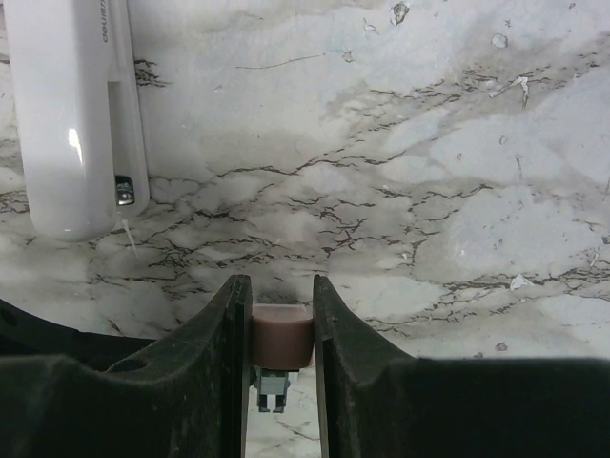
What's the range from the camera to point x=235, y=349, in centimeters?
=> 10.2 cm
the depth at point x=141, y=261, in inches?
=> 8.4 in
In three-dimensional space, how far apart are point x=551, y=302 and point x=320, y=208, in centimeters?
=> 12.2 cm
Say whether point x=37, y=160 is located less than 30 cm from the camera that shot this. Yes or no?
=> Yes
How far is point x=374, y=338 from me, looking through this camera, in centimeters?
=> 8.8 cm
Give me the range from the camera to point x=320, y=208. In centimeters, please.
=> 19.5 cm
